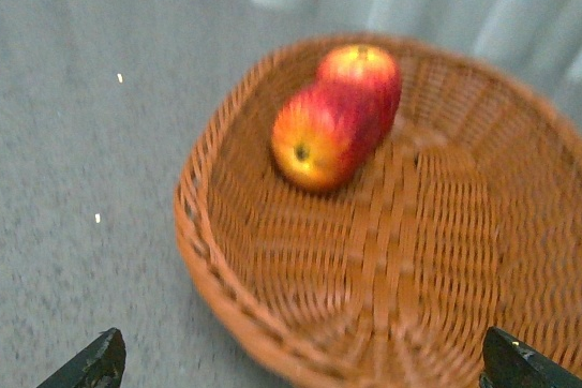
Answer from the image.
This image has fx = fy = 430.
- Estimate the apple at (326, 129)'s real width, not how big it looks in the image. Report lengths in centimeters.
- 6.3 cm
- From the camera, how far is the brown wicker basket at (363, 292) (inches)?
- 9.8 in
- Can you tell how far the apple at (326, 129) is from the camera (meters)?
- 0.263 m
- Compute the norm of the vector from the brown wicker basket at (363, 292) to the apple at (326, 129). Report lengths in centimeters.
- 10.1 cm
